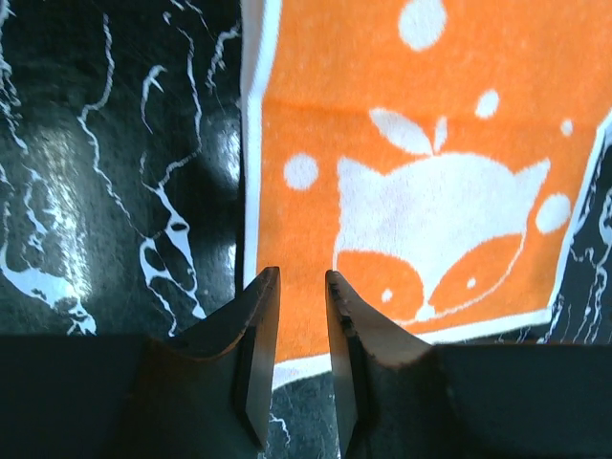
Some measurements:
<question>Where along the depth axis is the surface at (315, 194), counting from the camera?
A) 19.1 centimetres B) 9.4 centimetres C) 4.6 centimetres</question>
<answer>A</answer>
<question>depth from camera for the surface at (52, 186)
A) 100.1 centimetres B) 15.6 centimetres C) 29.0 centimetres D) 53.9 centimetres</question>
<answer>B</answer>
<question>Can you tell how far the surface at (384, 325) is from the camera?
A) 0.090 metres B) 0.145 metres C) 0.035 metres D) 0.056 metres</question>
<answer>A</answer>
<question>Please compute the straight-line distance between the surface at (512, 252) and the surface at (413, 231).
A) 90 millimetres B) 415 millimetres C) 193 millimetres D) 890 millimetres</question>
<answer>A</answer>
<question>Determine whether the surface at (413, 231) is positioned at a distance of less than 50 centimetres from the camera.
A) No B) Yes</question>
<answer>B</answer>
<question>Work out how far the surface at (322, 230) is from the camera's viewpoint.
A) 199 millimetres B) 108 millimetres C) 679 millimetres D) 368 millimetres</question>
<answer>A</answer>
